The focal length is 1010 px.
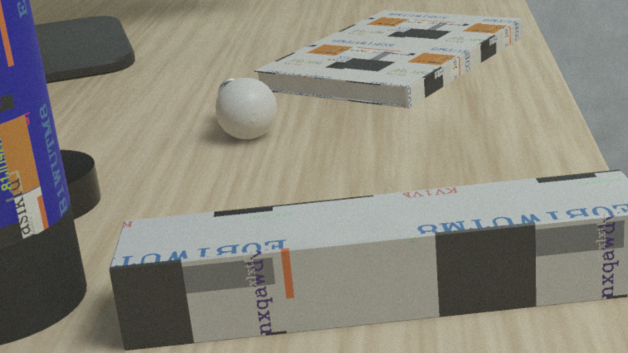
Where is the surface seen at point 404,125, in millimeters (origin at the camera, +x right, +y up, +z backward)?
(53, 30, -587)

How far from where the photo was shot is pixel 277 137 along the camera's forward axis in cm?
58.7

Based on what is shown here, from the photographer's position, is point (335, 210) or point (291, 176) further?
point (291, 176)

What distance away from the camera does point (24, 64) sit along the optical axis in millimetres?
378

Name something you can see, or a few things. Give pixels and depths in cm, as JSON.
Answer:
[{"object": "box", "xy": [382, 258], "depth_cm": 37.2}, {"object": "book", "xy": [391, 57], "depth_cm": 67.3}, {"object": "bulb", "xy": [245, 108], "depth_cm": 56.8}]

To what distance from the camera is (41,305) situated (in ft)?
1.310

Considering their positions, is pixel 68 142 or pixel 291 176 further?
pixel 68 142

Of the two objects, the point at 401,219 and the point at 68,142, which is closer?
the point at 401,219

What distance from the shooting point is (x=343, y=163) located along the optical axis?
540 millimetres

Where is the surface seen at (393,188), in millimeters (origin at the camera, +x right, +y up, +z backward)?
(40, -6, -502)

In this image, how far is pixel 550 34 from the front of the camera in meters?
1.782

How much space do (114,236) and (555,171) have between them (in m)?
0.219

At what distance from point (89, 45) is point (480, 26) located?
307 mm

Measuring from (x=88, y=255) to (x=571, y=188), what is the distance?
21.8 centimetres

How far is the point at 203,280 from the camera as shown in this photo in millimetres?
371

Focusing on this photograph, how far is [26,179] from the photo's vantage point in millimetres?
384

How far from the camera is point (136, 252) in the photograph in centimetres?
37.8

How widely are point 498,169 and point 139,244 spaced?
20.8 cm
